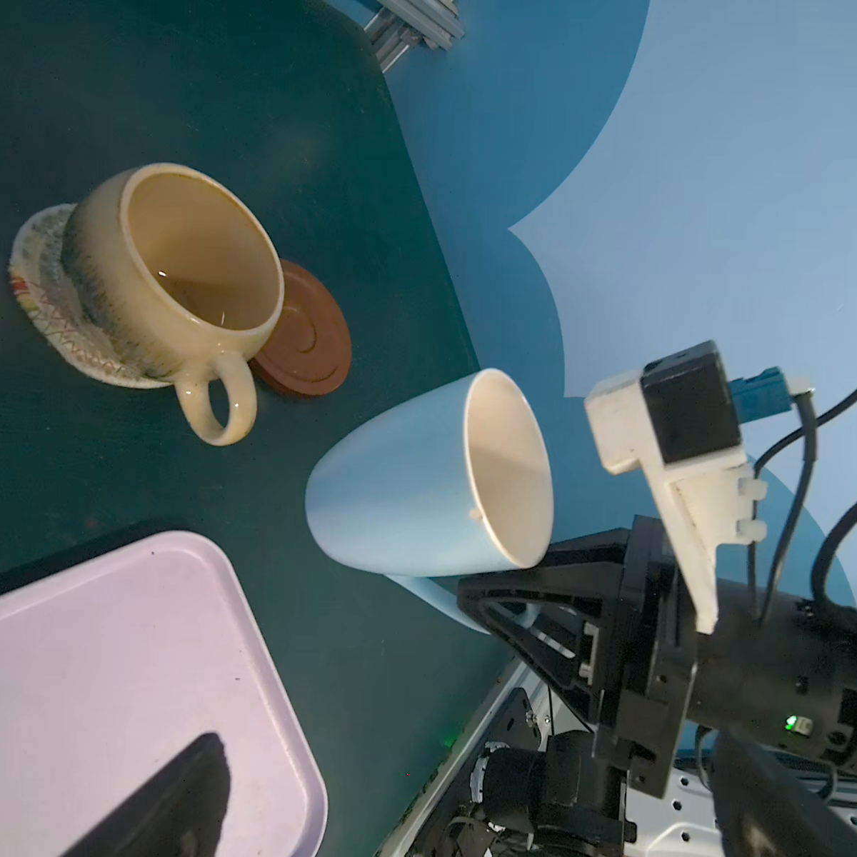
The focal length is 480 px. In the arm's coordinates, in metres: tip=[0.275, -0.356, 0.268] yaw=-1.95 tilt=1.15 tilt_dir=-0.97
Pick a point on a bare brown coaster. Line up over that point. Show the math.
Bare brown coaster: pixel (313, 348)
Going straight down, the gripper lands at: (64, 718)
Gap right in the picture ≈ 0.099 m
Gap up in the picture ≈ 0.253 m
Picture right, in the arm's axes = (cos(yaw), sin(yaw)) = (cos(-1.95), sin(-1.95)) = (-0.370, -0.929)
Picture up, in the arm's axes = (-sin(yaw), cos(yaw)) = (0.929, -0.370)
Move = gap right × picture right + gap up × picture up = 0.099 × (-0.370, -0.929) + 0.253 × (0.929, -0.370) = (0.198, -0.186) m
Target = tip + move = (0.275, -0.356) + (0.198, -0.186) = (0.473, -0.542) m
Length of the move = √(0.198² + (-0.186)²) = 0.272 m
Lined up before moving (within 0.02 m)? 0.272 ≥ 0.02, so no
